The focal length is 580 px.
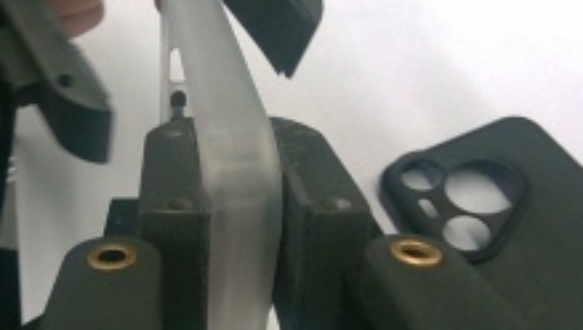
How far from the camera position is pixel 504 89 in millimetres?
318

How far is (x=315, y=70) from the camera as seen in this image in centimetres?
35.4

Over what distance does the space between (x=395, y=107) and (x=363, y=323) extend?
256mm

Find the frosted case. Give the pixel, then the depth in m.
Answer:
[227, 211], 0.082 m

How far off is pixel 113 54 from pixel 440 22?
21.7cm

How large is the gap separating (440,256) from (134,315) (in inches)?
1.51

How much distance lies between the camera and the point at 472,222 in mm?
258

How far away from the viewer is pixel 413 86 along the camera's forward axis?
33.0 cm

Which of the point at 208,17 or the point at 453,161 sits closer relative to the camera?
the point at 208,17

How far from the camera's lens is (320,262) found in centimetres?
7.8

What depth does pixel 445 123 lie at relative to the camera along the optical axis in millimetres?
309

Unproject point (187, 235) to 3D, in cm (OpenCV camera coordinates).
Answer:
(-1.4, 0.9, 7.4)

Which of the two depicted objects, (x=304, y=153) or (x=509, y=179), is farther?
(x=509, y=179)

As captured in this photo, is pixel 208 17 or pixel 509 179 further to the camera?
pixel 509 179

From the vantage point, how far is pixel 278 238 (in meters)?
0.087

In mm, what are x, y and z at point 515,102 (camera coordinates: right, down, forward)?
(108, -31, 310)

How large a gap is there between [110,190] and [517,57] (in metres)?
0.231

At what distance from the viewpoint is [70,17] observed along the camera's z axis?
20.5cm
